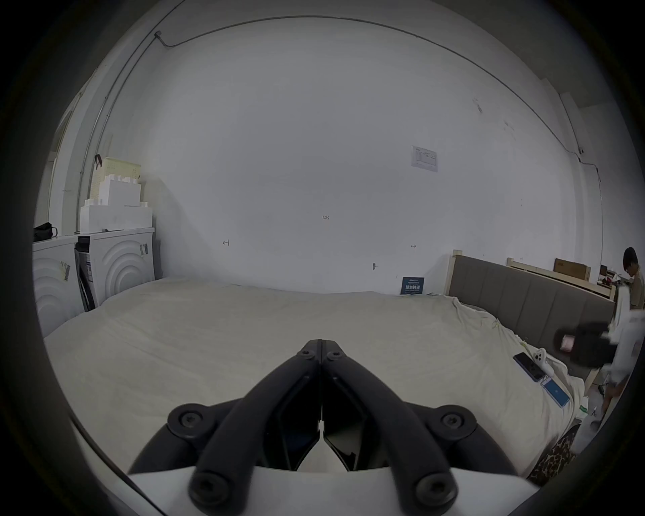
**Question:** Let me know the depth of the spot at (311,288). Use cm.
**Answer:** 122.0cm

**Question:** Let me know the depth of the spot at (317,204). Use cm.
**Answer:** 114.4cm

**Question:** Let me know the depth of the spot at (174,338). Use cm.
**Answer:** 47.7cm

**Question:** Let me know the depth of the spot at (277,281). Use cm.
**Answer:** 120.5cm

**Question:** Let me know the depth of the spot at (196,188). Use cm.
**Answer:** 108.9cm

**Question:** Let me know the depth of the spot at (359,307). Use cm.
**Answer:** 95.9cm

